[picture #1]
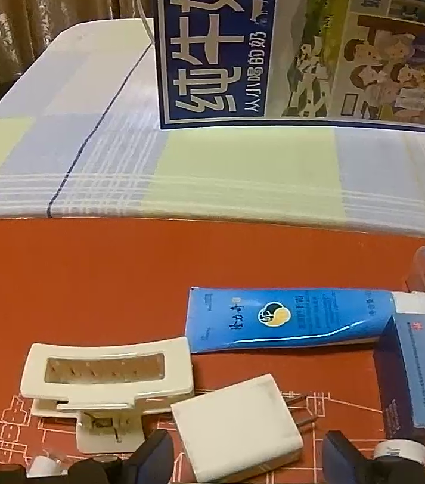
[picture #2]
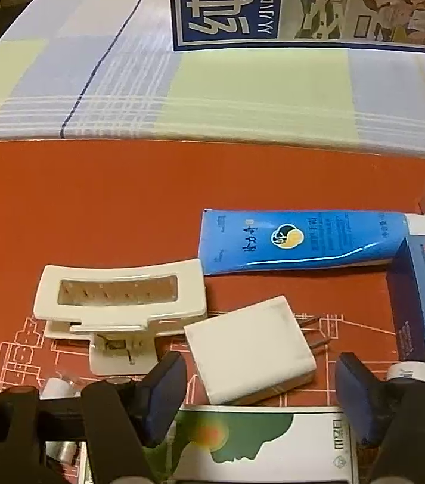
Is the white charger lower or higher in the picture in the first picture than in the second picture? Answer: lower
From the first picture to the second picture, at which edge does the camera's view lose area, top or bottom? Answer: top
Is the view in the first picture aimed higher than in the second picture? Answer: yes
